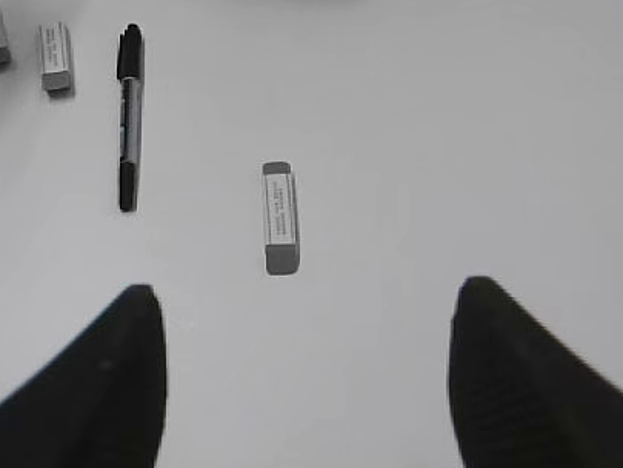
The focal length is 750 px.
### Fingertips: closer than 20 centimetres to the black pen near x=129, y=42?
No.

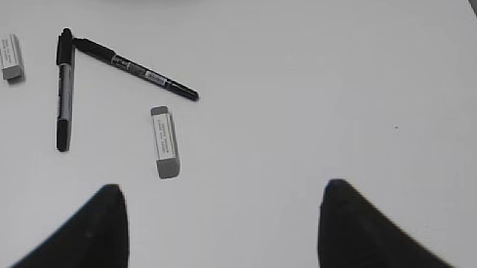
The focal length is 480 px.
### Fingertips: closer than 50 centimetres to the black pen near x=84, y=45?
Yes.

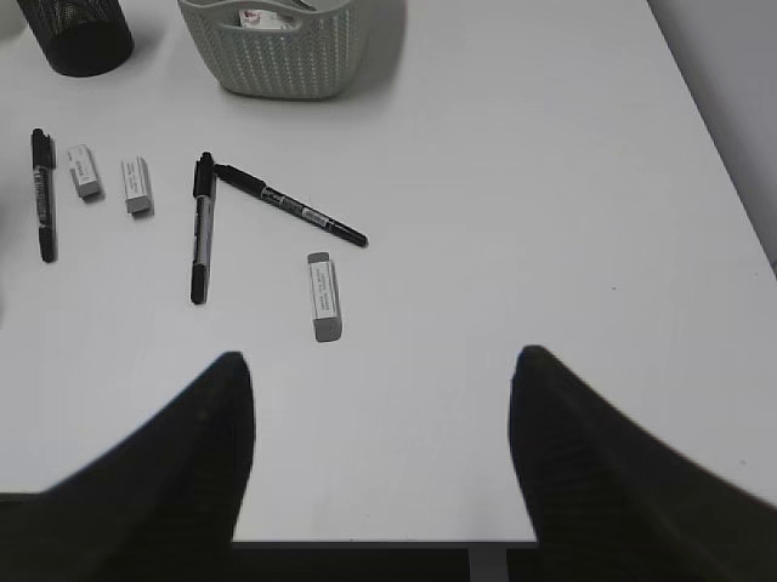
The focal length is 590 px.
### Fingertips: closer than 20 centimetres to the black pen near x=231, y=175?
No.

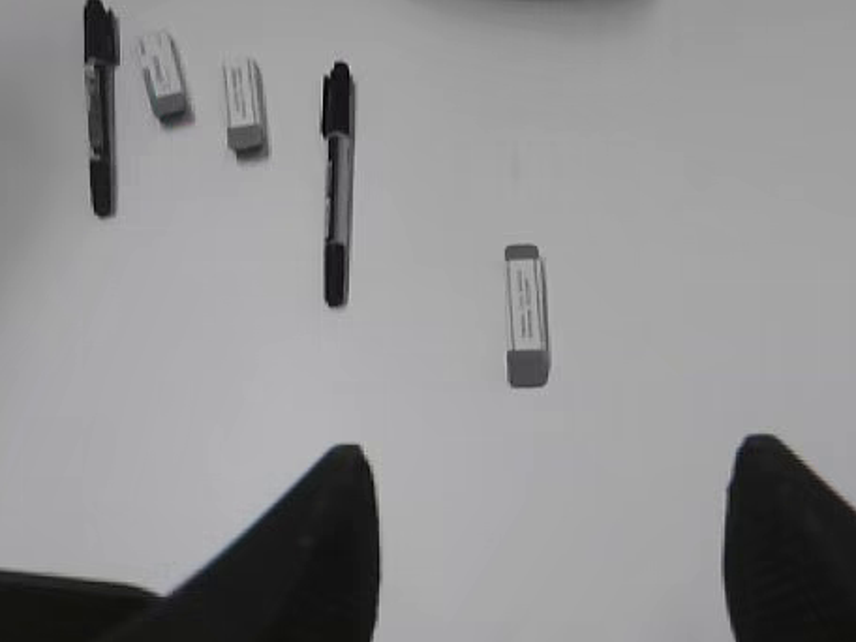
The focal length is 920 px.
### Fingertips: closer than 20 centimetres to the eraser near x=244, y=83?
No.

